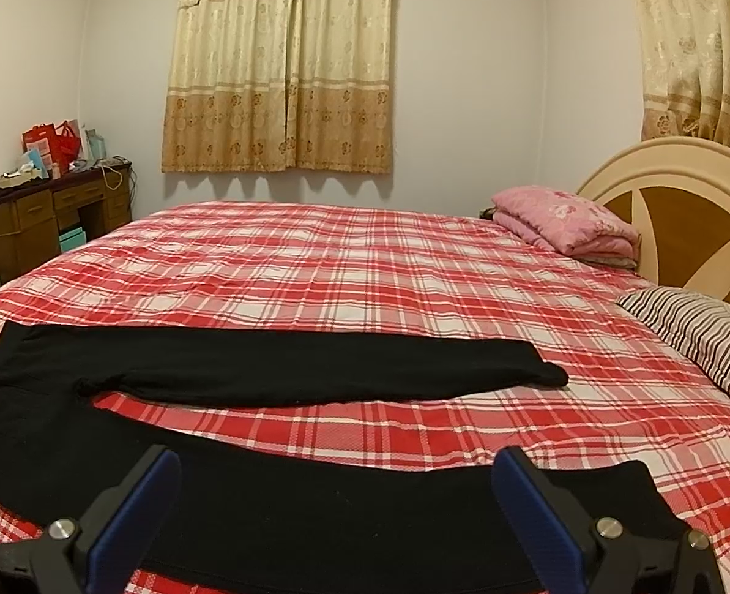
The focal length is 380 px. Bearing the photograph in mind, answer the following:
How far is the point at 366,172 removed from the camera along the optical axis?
7.156 feet

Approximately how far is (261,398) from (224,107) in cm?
222.2

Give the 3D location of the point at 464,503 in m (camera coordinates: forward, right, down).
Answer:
(0.249, 0.080, 0.156)

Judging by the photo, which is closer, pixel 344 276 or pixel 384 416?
pixel 384 416

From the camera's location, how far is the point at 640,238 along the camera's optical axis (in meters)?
1.08

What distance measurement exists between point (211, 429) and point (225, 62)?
2361 mm

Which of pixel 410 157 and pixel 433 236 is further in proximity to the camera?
pixel 410 157

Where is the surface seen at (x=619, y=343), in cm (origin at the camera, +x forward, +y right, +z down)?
(55.8, 46.1, 6.8)

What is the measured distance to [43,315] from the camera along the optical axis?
463mm

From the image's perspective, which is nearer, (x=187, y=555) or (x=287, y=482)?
(x=187, y=555)

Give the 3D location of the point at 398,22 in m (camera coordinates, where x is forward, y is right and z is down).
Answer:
(1.843, 0.240, -1.696)

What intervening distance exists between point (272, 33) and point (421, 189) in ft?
4.43

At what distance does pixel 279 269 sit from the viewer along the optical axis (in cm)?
72.6

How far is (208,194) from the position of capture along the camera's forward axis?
7.452ft

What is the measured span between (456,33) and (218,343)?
2339 mm

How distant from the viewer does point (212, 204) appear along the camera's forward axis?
4.647 ft

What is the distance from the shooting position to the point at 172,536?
0.664 feet

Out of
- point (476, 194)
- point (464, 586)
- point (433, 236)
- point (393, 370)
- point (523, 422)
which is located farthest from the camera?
point (476, 194)

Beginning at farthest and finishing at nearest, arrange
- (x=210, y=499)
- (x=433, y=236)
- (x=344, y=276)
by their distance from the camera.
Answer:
1. (x=433, y=236)
2. (x=344, y=276)
3. (x=210, y=499)

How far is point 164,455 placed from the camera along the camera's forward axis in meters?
0.09

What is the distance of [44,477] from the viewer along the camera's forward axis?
0.21m

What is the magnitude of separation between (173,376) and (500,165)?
7.494ft

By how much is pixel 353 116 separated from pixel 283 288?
175.5cm
